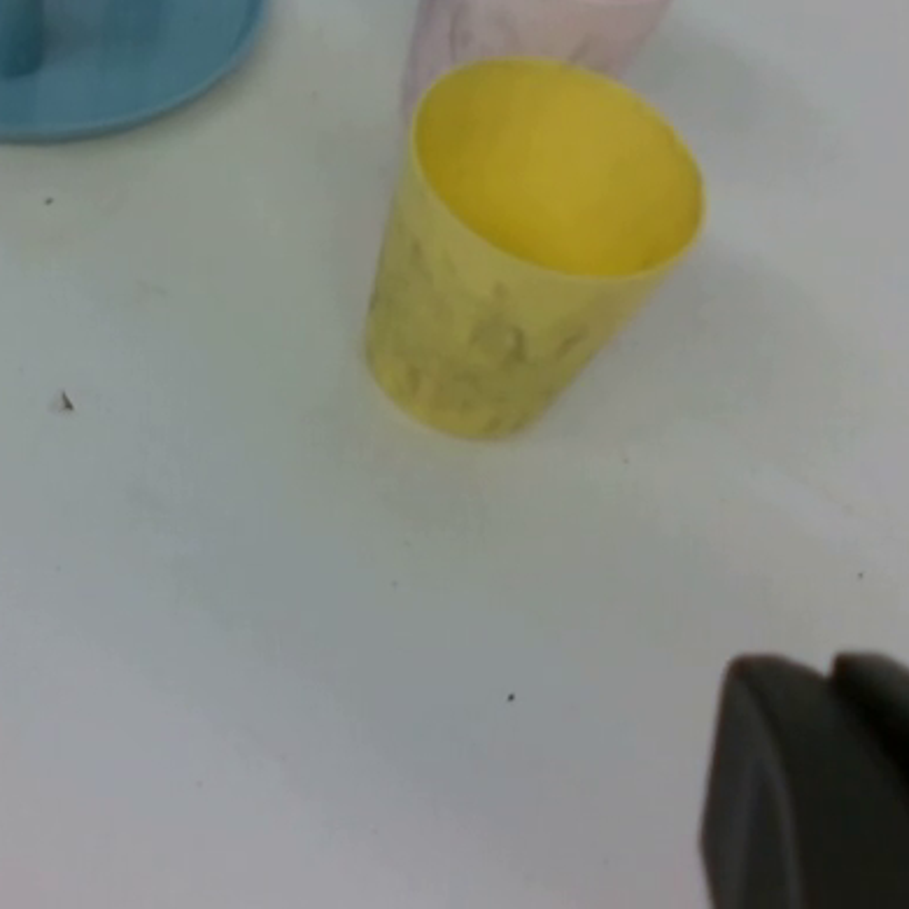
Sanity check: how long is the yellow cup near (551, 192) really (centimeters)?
10.2cm
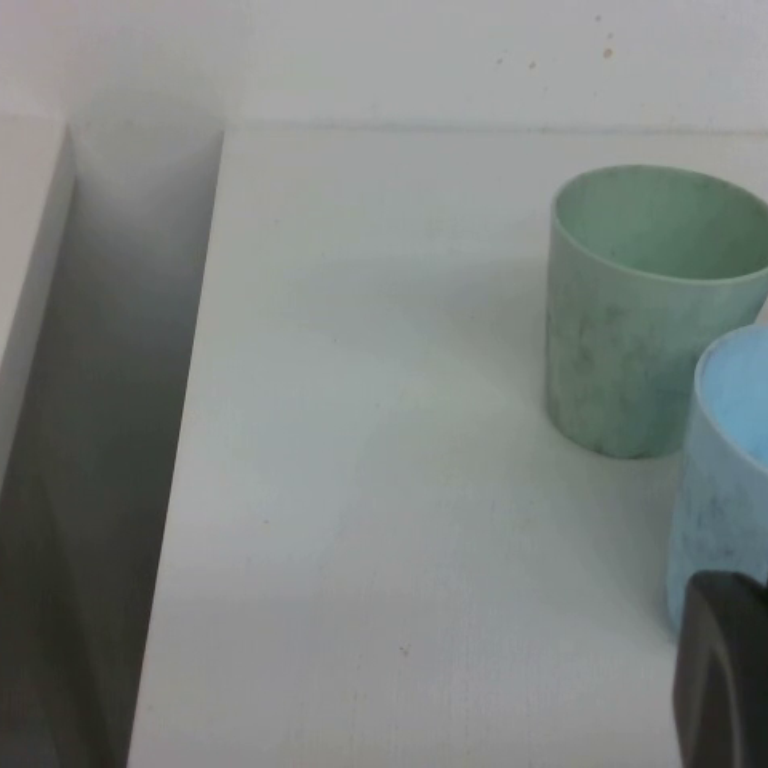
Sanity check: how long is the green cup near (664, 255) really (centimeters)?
10.8cm
